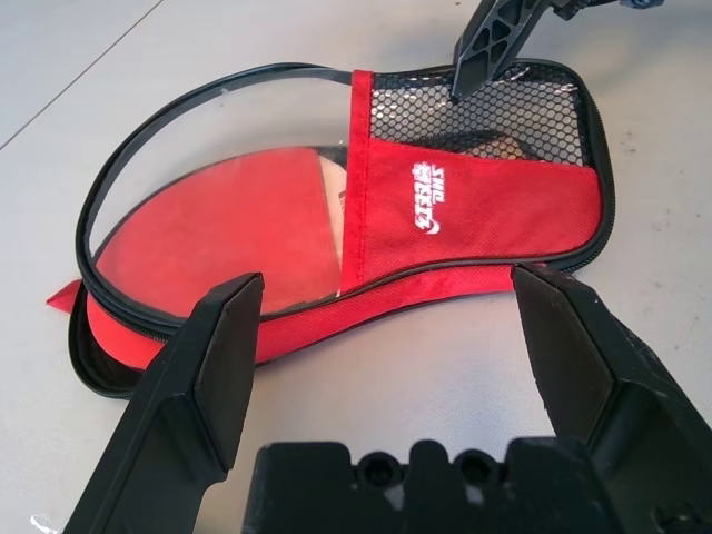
Distance of the spot at pixel 428,303 from camera < 4 inches? Yes or no? No
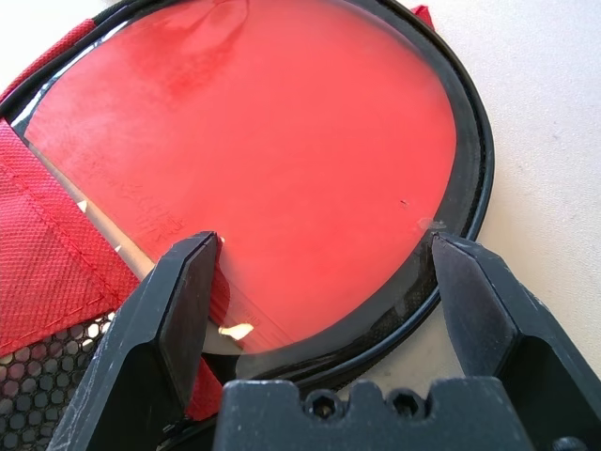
Distance of the spot at pixel 378,318 from camera < 7 inches? Yes or no? Yes
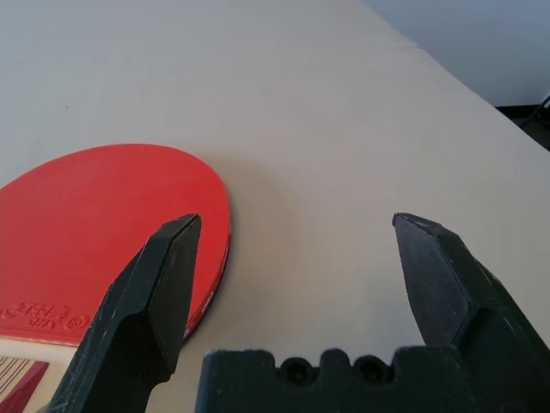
Distance of the spot at pixel 141,349 from camera < 2 inches? Yes or no? No
